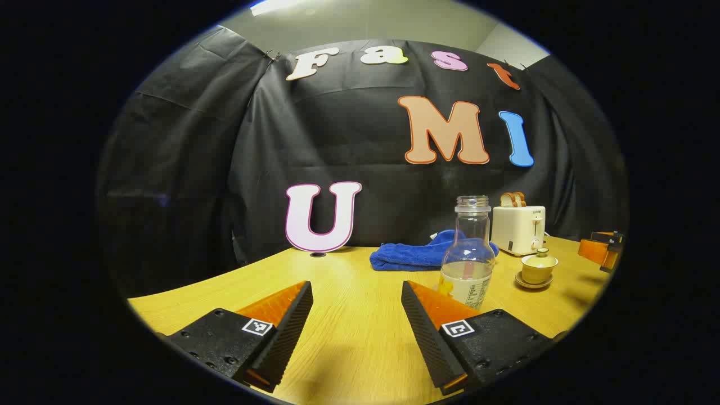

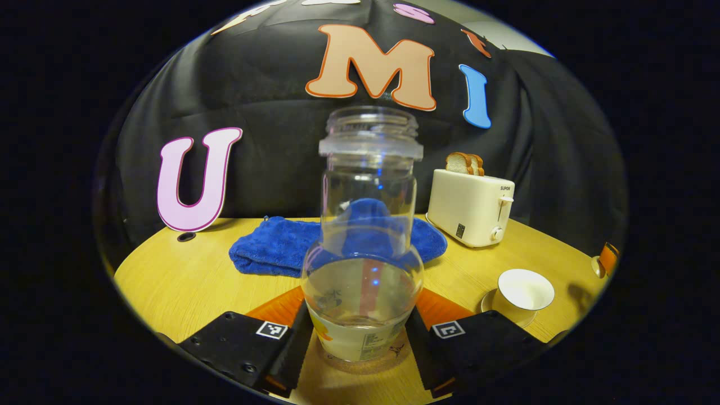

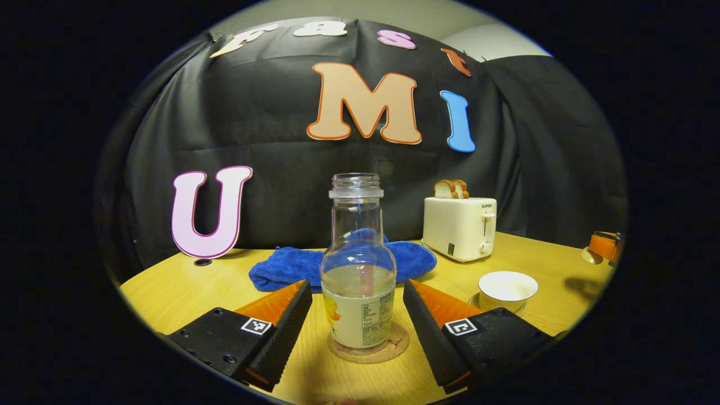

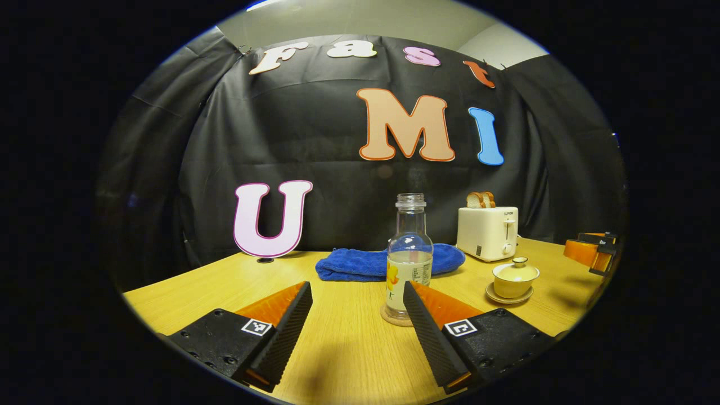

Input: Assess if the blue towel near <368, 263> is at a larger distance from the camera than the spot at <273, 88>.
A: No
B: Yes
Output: A
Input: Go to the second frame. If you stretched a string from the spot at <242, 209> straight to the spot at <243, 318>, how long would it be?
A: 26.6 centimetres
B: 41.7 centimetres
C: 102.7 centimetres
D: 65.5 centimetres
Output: B
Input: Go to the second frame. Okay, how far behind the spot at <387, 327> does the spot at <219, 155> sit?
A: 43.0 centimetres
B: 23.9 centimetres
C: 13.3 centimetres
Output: B
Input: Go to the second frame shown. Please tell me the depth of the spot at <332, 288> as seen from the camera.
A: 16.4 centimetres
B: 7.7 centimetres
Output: B
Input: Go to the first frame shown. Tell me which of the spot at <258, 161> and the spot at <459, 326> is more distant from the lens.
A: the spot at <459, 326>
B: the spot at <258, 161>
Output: B
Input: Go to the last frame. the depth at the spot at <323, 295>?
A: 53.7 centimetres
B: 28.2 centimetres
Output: B
